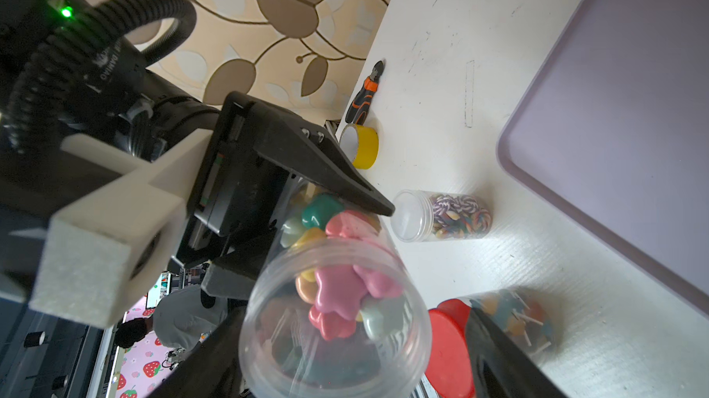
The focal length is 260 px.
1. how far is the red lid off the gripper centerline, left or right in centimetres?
8.0 to the right
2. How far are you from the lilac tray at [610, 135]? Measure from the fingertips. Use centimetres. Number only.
28.1
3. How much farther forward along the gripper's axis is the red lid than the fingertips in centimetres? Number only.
6.5
